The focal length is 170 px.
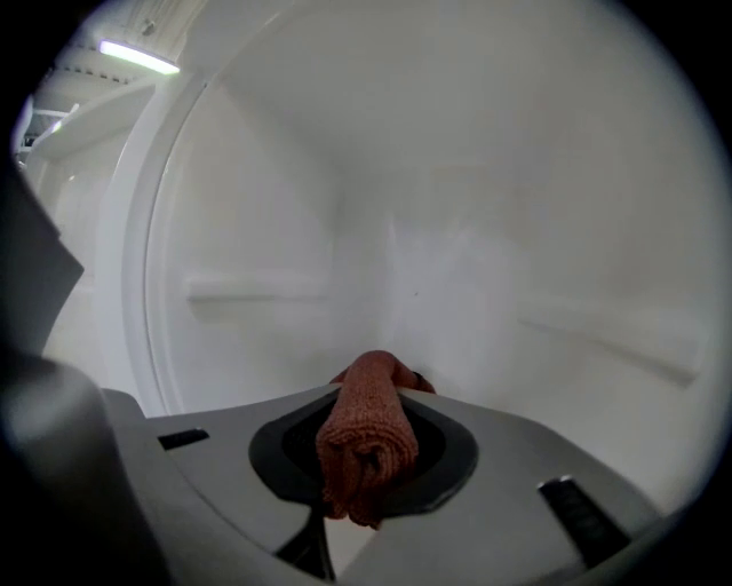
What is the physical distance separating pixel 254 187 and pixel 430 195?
0.511 ft

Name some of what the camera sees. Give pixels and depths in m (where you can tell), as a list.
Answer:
- white water dispenser cabinet [491, 218]
- cabinet walls [516, 206]: 0.117 m
- strip light [138, 57]

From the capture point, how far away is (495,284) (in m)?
0.131

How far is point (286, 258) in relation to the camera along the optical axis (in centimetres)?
14.8

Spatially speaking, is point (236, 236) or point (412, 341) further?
point (412, 341)

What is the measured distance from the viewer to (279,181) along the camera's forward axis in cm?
12.6

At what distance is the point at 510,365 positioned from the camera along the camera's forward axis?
0.122 m

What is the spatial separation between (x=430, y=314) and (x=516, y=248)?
3.86 inches

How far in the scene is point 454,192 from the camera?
0.141 metres

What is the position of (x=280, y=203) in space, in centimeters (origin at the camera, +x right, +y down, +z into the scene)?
(-7.6, -7.9, 13.3)

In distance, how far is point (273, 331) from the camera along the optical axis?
146 millimetres

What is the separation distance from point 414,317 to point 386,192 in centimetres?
13.1

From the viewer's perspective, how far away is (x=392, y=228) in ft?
0.543

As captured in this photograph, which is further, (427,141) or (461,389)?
(461,389)

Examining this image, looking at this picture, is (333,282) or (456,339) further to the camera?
(333,282)

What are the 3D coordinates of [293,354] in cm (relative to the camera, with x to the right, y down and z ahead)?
(-7.6, 6.4, 16.5)

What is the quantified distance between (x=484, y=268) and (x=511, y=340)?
6.9cm

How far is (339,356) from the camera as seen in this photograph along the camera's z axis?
186 millimetres
